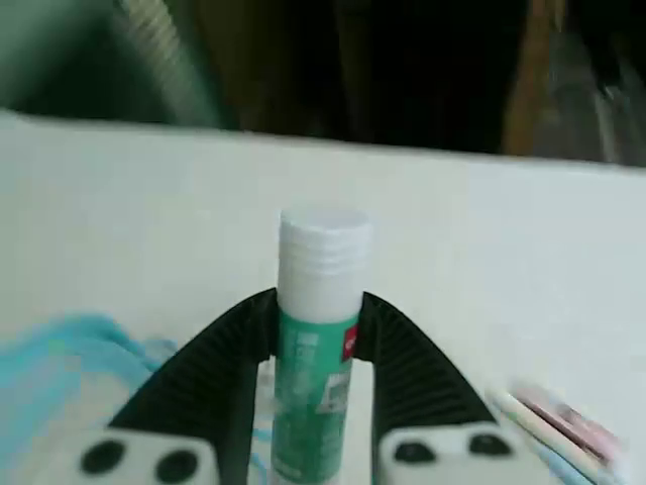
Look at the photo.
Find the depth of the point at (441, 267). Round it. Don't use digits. thirty-nine centimetres
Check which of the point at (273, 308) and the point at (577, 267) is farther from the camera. the point at (577, 267)
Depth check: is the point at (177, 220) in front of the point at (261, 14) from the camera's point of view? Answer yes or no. yes
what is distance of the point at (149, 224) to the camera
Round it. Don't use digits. forty-seven centimetres
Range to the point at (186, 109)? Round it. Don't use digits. one hundred fourteen centimetres
